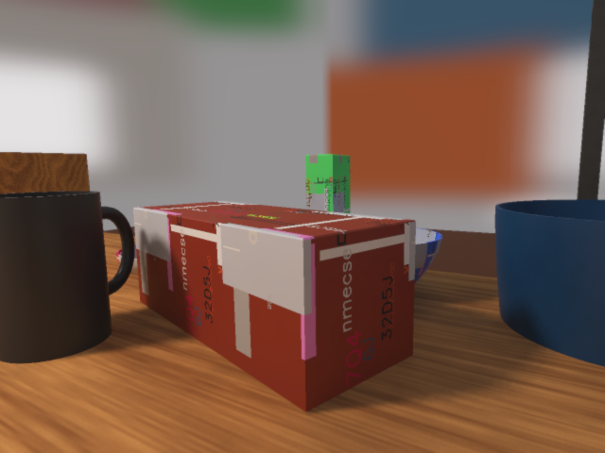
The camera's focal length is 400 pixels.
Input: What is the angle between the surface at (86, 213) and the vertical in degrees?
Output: 0
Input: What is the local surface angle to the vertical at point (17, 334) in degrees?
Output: 0
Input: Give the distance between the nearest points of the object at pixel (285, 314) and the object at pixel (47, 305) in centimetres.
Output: 0.5
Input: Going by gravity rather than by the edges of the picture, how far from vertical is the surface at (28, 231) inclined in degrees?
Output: 0
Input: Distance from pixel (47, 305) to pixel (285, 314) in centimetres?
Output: 15.3
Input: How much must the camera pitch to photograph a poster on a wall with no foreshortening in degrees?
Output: 8
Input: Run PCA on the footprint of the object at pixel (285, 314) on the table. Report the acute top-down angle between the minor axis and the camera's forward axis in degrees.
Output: 49
